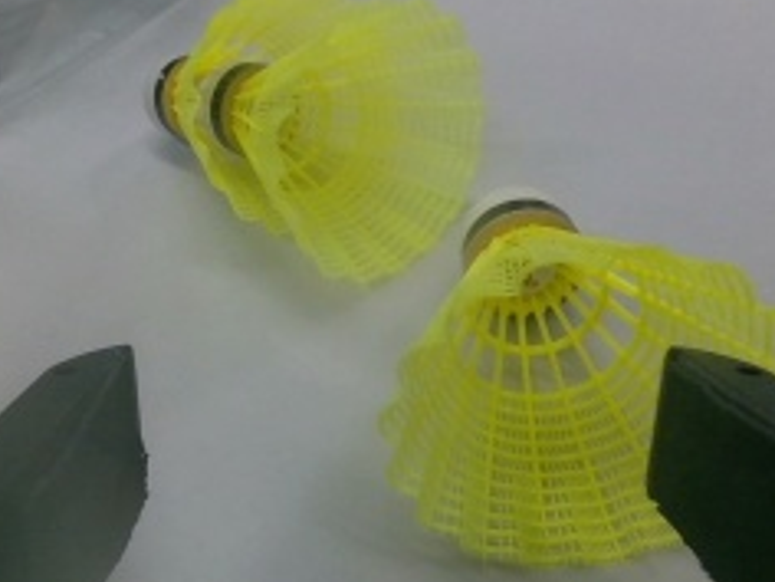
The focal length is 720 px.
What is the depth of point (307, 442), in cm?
15.8
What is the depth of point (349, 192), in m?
0.199
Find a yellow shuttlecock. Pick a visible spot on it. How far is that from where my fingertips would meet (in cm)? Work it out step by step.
Where the fingertips would meet: pixel (387, 383), depth ≈ 11.2 cm
Yellow shuttlecock: pixel (517, 419), depth ≈ 14.9 cm
Ahead = object depth - fingertip depth = 14.9 - 11.2 = 3.7 cm
Right of the fingertips ≈ 3.0 cm
Down from the fingertips ≈ 1.0 cm
Distance = √(ahead² + right² + down²) = √(3.7² + 3.0² + 1.0²) = 4.9 cm
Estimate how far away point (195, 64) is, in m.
0.199
